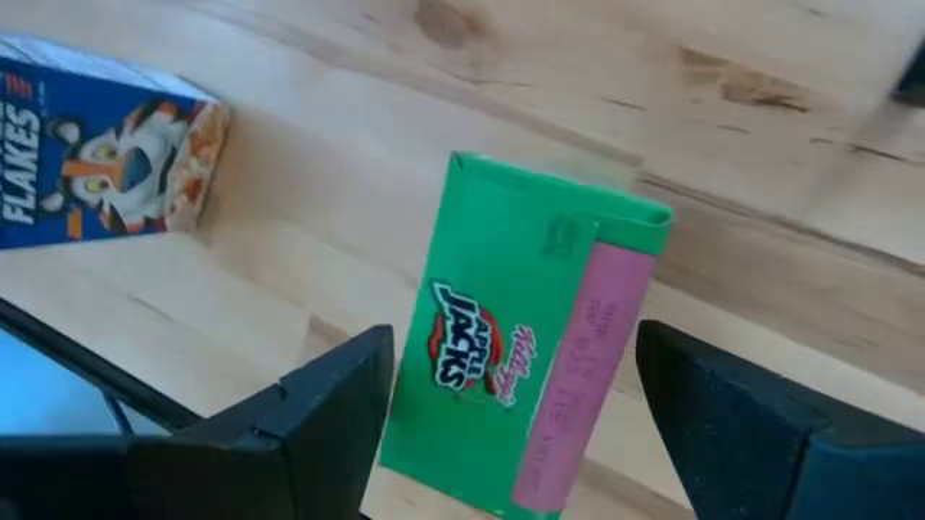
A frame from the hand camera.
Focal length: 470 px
* **Euclidean distance to the upright green box at (528, 354) from fingertips:** 0.021 meters
